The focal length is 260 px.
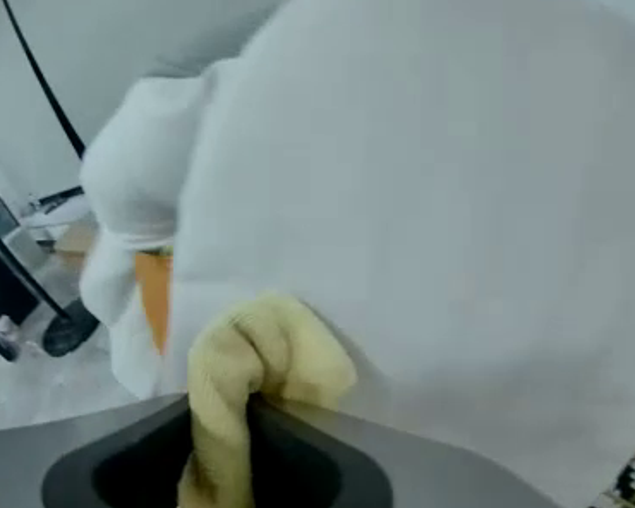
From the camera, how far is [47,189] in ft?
4.76

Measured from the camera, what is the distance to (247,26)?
0.739 ft

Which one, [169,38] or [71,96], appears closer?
[169,38]

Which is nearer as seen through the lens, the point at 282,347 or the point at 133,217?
the point at 282,347

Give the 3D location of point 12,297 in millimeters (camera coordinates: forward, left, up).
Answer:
(851, 1840, -269)

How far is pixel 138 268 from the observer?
1.052 feet

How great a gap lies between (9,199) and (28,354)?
218.2 centimetres

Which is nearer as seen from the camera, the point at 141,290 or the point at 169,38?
the point at 141,290

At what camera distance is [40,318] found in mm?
926

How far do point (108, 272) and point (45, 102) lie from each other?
182.4cm

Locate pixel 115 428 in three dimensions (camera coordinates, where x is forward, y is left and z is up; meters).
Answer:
(0.049, 0.054, -0.052)

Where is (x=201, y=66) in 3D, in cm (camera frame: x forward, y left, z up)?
(23.2, 11.3, 21.4)

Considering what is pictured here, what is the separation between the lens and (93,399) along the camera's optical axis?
640 millimetres

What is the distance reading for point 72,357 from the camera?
2.450 feet

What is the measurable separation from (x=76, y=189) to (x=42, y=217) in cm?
57.0

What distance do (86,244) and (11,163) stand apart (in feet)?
7.63

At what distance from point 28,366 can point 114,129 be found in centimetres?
144.9

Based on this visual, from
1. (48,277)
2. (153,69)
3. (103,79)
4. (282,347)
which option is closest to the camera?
(282,347)

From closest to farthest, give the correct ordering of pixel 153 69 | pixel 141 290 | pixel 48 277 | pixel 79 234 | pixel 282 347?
pixel 282 347, pixel 153 69, pixel 141 290, pixel 79 234, pixel 48 277

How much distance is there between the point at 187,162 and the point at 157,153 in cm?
3.8

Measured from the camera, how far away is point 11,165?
128.8 cm

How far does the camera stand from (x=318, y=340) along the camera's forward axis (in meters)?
0.11

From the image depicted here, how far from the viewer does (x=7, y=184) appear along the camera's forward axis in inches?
56.16
